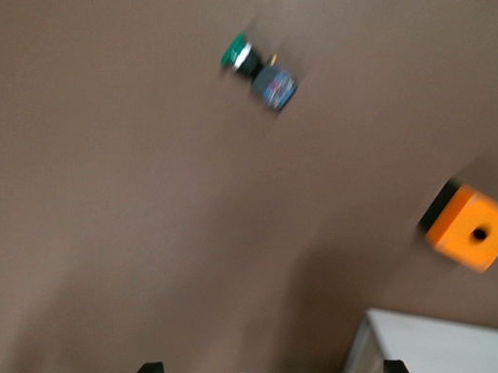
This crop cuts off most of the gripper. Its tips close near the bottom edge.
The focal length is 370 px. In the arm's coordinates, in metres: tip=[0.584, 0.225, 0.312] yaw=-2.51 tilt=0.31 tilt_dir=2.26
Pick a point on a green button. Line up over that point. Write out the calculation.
Green button: pixel (258, 72)
Spot straight below the gripper: (281, 174)
Error right in the image ≈ -0.021 m
Error up in the image ≈ 0.116 m
Image right, in the arm's axes = (cos(yaw), sin(yaw)) = (cos(-2.51), sin(-2.51)) = (-0.807, -0.590)
Image up, in the arm's axes = (-sin(yaw), cos(yaw)) = (0.590, -0.807)
Move = error right × image right + error up × image up = -0.021 × (-0.807, -0.590) + 0.116 × (0.590, -0.807) = (0.085, -0.081) m
Target = tip + move = (0.584, 0.225) + (0.085, -0.081) = (0.669, 0.144) m
Distance to move = √(0.085² + (-0.081)²) = 0.117 m
Lined up before moving (within 0.02 m)? 0.117 ≥ 0.02, so no
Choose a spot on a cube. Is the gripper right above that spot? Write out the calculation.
Cube: pixel (473, 230)
Spot straight below the gripper: (281, 174)
Error right in the image ≈ 0.229 m
Error up in the image ≈ -0.062 m
Image right, in the arm's axes = (cos(yaw), sin(yaw)) = (cos(-2.51), sin(-2.51)) = (-0.807, -0.590)
Image up, in the arm's axes = (-sin(yaw), cos(yaw)) = (0.590, -0.807)
Move = error right × image right + error up × image up = 0.229 × (-0.807, -0.590) + (-0.062) × (0.590, -0.807) = (-0.221, -0.085) m
Target = tip + move = (0.584, 0.225) + (-0.221, -0.085) = (0.363, 0.140) m
Distance to move = √((-0.221)² + (-0.085)²) = 0.237 m
Lined up (within 0.02 m)? 0.237 ≥ 0.02, so no
